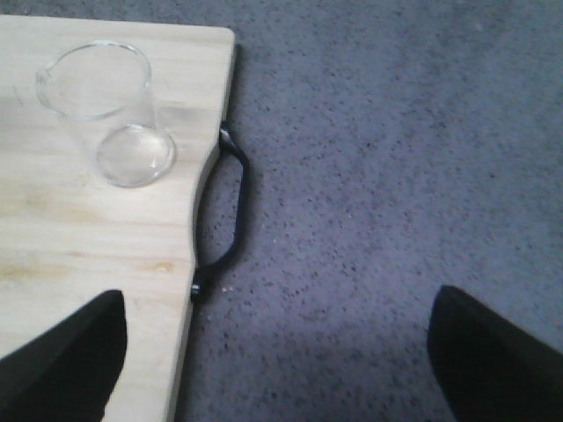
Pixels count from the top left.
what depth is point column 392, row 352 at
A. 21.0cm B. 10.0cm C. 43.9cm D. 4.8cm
A. 21.0cm
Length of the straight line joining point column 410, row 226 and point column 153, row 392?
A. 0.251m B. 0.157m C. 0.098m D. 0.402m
B. 0.157m
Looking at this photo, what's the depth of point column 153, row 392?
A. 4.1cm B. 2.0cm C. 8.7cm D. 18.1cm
D. 18.1cm
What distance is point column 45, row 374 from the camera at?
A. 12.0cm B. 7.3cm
B. 7.3cm
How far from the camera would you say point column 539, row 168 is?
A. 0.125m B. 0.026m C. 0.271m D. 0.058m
C. 0.271m
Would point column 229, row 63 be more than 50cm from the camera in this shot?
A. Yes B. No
B. No
